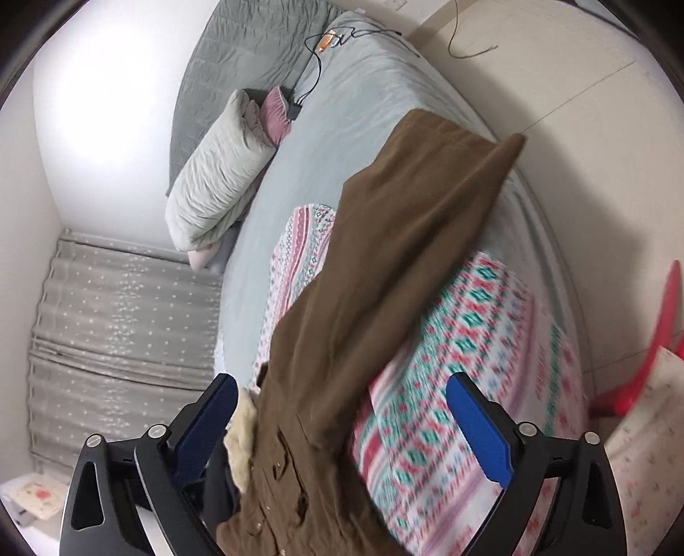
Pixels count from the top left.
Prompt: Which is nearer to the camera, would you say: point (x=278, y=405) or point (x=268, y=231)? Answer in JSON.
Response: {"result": "point (x=278, y=405)"}

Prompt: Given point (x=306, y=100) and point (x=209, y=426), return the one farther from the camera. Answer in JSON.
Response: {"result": "point (x=306, y=100)"}

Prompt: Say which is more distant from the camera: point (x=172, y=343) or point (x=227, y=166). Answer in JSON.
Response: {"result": "point (x=172, y=343)"}

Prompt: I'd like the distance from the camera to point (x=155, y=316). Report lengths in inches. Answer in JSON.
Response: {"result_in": 82.5}

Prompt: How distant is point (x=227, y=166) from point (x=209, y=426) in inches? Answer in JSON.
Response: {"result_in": 50.6}

